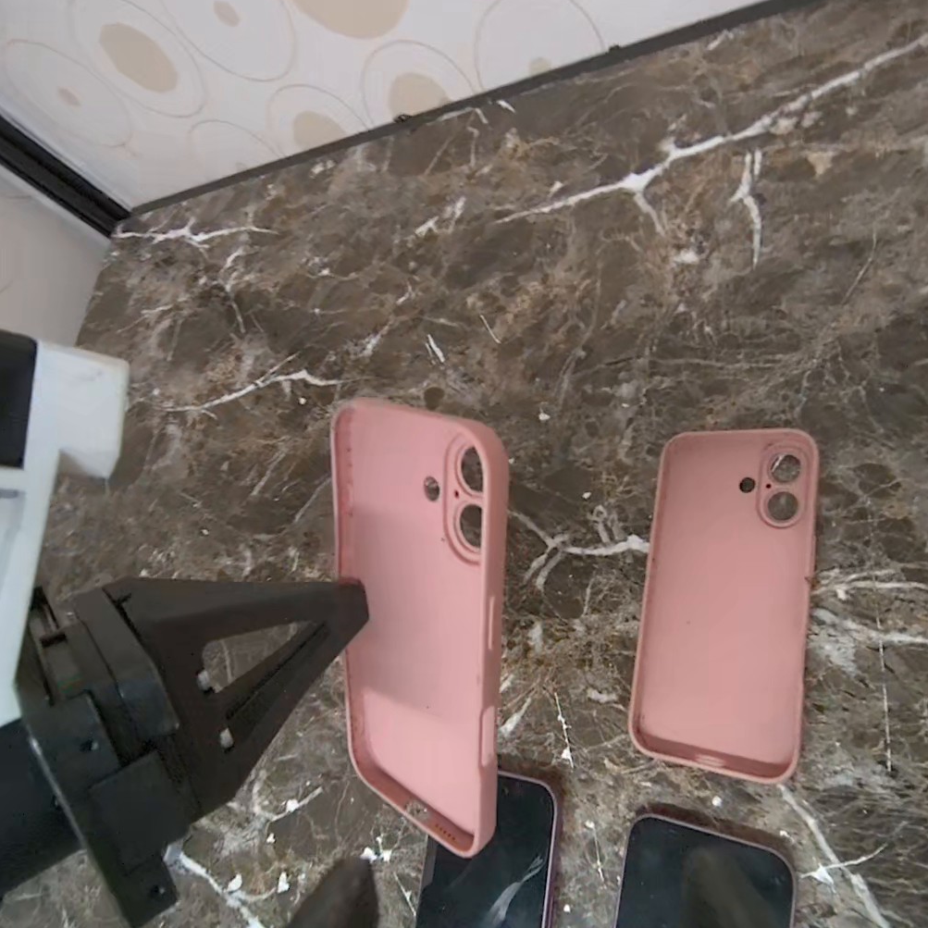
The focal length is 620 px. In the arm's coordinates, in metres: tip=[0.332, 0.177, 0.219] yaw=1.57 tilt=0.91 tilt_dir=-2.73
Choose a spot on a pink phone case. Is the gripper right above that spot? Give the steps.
Pink phone case: at (731, 562)
Where the gripper would land: (741, 807)
Gap right in the picture ~ 0.008 m
Gap up in the picture ~ 0.101 m
Picture right, in the arm's axes = (cos(yaw), sin(yaw)) = (cos(1.57), sin(1.57)) = (0.001, 1.000)
Picture up, in the arm's axes = (-sin(yaw), cos(yaw)) = (-1.000, 0.001)
Move = gap right * picture right + gap up * picture up = 0.008 * (0.001, 1.000) + 0.101 * (-1.000, 0.001) = (-0.101, 0.008) m
Goal = tip + move = (0.332, 0.177) + (-0.101, 0.008) = (0.231, 0.185) m
Length of the move = sqrt((-0.101)**2 + 0.008**2) = 0.101 m
Lined up (within 0.02 m)? 0.101 >= 0.02, so no
